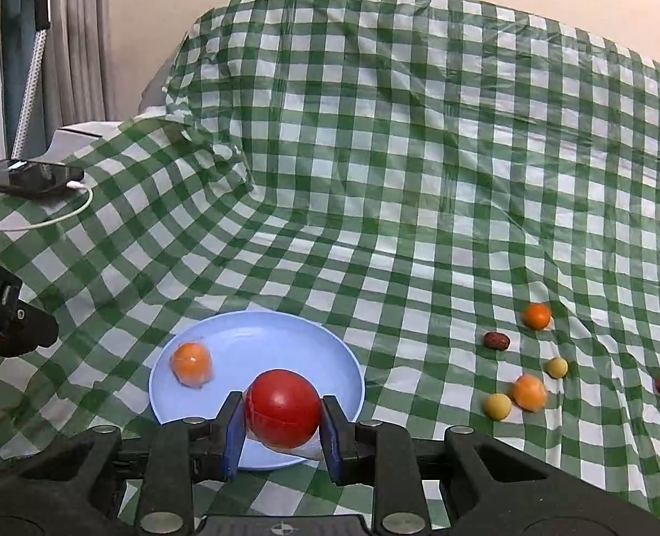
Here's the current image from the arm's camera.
[INFO] distance between the surface at (x=608, y=189) and the surface at (x=497, y=7): 36.2 centimeters.
[INFO] distance the surface at (x=430, y=368) to the surface at (x=77, y=152): 51.4 centimeters.
[INFO] the surface at (x=291, y=115) z-depth: 66.7 centimeters.
[INFO] the surface at (x=608, y=189) distance from lens: 58.1 centimeters.
